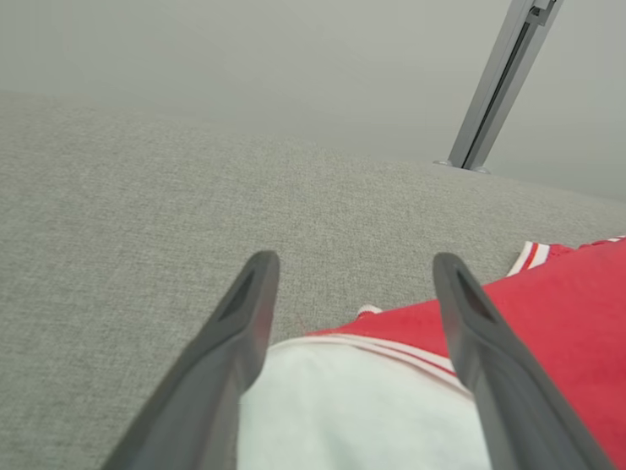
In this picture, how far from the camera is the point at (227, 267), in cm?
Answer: 21.2 cm
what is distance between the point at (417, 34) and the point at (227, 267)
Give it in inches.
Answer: 19.8 in
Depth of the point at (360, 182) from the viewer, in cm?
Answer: 31.4 cm
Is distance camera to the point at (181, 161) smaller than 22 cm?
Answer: no
